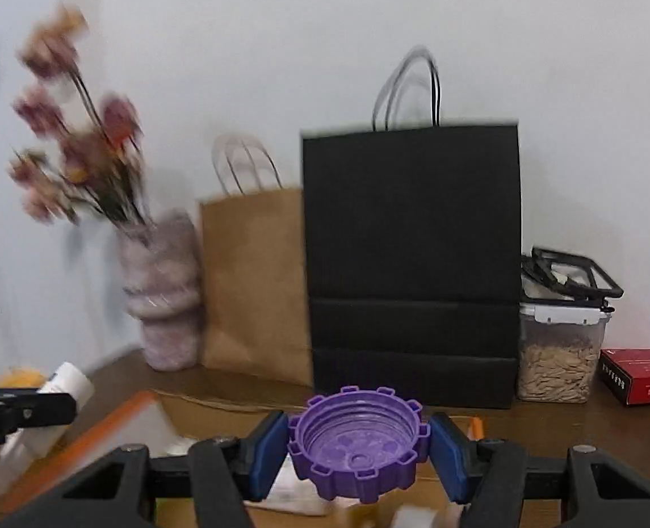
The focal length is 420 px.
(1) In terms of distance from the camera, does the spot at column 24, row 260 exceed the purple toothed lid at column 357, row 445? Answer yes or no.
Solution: Yes
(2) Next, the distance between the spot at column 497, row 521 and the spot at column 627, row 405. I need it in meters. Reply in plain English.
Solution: From the spot at column 497, row 521 to the spot at column 627, row 405 it is 0.481 meters.
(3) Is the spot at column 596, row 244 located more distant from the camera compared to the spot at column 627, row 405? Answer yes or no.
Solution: Yes
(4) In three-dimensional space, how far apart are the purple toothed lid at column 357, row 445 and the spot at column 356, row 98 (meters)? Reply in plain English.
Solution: A straight line from the purple toothed lid at column 357, row 445 to the spot at column 356, row 98 would be 0.517 meters long.
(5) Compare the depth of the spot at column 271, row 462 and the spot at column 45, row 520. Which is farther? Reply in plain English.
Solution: Of the spot at column 271, row 462 and the spot at column 45, row 520, the one sitting further away is the spot at column 271, row 462.
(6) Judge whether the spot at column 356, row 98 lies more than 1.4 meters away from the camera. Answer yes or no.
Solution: No
